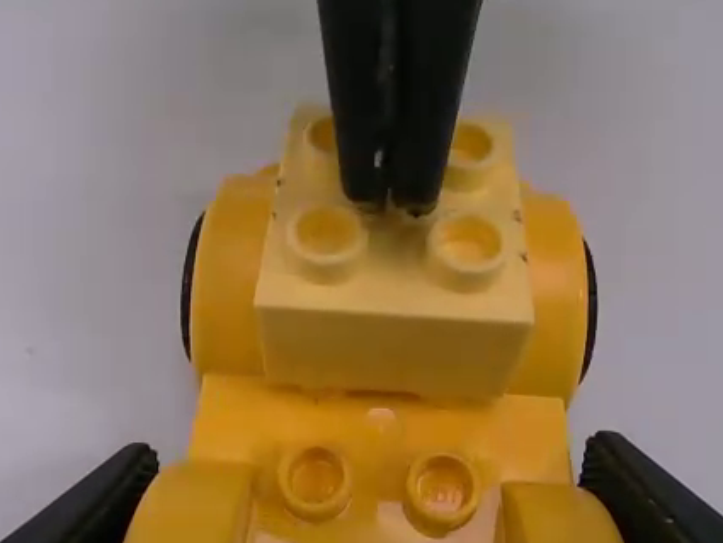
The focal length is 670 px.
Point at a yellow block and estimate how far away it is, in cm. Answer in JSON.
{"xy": [395, 303], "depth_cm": 7.9}
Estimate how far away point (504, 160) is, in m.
0.091
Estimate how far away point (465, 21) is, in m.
0.065
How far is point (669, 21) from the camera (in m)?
0.174
